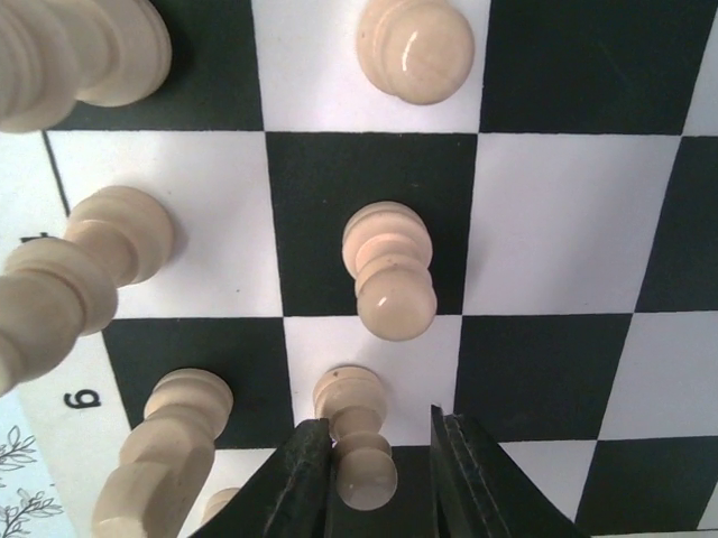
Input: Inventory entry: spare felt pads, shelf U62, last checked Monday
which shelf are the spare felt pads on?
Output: They're on shelf U62.
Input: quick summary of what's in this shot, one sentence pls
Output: Close-up from above of pale wooden chess pieces on a black and white checkered board, with two dark gripper fingers around one of the pawns.
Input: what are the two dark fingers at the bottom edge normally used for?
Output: They're used to grip and hold objects so they can be moved.
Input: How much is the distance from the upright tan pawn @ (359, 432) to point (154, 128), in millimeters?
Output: 66 mm
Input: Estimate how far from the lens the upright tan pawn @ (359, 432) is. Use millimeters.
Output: 91 mm
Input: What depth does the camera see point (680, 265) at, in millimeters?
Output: 95 mm
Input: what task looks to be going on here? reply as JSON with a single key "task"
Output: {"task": "grasping or placing a pale chess pawn"}
